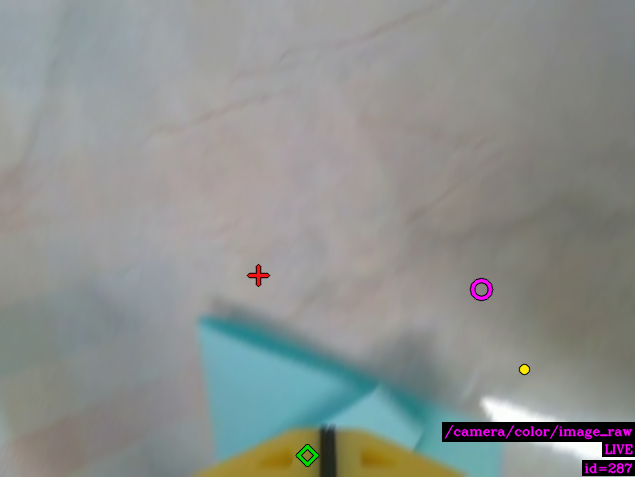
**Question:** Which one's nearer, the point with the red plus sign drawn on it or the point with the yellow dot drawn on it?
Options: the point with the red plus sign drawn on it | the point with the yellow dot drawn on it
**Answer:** the point with the yellow dot drawn on it

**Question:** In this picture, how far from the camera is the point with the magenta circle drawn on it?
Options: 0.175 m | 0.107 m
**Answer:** 0.107 m

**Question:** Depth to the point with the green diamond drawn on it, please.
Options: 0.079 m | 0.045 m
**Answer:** 0.079 m

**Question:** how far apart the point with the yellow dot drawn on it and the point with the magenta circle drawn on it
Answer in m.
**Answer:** 0.016 m

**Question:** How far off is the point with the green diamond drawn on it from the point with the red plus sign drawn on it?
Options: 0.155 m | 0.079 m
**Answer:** 0.079 m

